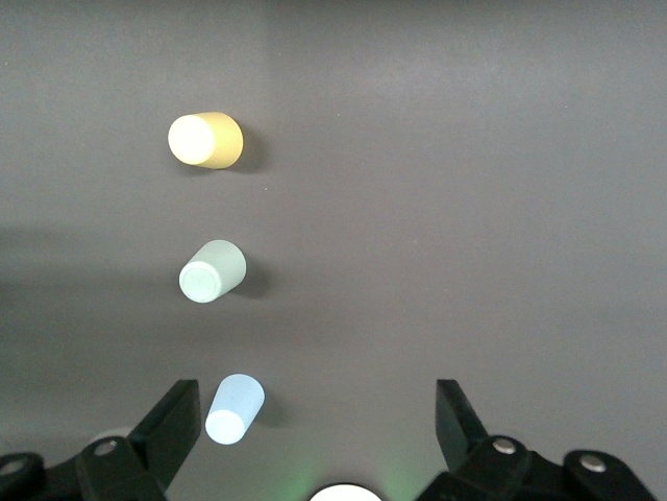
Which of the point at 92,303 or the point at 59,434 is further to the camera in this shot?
the point at 59,434

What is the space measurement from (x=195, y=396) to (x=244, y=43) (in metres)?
0.492

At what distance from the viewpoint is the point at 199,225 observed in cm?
58.4

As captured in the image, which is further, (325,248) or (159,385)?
(159,385)

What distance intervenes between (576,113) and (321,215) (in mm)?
361

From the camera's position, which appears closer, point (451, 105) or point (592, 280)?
point (451, 105)

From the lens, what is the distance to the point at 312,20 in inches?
19.93

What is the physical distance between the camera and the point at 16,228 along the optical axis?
0.598 metres

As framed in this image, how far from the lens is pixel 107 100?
0.544m

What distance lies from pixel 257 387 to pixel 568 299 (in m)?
0.491

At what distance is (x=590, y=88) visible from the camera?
51.1 centimetres

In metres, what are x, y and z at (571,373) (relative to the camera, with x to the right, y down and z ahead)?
(0.362, 0.186, 0.616)

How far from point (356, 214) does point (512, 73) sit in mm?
268

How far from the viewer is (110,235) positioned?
595 mm

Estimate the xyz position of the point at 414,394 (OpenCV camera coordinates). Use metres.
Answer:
(0.124, 0.225, 0.638)

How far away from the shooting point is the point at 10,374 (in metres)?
0.664

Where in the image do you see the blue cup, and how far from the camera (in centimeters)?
(236, 409), 57.1 centimeters

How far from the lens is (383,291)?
1.956 feet
